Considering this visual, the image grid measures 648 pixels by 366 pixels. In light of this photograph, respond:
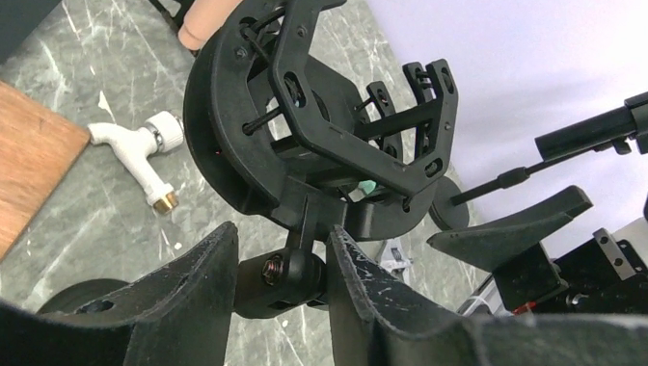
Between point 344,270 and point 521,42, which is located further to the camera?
point 521,42

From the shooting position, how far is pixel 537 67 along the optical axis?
0.729m

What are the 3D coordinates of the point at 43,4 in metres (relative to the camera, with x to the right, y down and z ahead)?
(-0.253, -0.162, 0.357)

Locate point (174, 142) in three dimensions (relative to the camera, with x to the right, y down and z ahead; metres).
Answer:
(-0.151, -0.041, 0.408)

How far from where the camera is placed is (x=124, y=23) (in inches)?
17.94

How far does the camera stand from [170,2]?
20.04 inches

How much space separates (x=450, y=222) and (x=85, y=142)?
0.565 metres

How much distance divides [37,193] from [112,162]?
0.076 meters

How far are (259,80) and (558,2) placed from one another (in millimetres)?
732

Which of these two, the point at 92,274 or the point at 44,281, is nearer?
the point at 44,281

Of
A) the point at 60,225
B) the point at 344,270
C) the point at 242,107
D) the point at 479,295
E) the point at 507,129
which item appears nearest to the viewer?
the point at 344,270

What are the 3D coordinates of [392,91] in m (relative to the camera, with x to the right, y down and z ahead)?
(0.128, -0.173, 0.791)

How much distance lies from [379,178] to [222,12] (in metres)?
0.292

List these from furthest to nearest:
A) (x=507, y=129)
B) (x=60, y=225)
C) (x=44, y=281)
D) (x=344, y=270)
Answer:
1. (x=507, y=129)
2. (x=60, y=225)
3. (x=44, y=281)
4. (x=344, y=270)

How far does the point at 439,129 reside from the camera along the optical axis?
0.162 meters

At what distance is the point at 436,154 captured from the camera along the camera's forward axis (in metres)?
0.157

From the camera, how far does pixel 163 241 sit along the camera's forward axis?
392mm

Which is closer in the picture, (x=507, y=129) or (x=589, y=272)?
(x=589, y=272)

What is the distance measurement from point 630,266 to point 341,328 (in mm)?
287

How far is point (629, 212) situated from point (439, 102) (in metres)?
0.702

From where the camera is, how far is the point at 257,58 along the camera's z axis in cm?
13.0

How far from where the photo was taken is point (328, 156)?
124 millimetres

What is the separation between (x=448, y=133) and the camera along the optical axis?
0.166 m
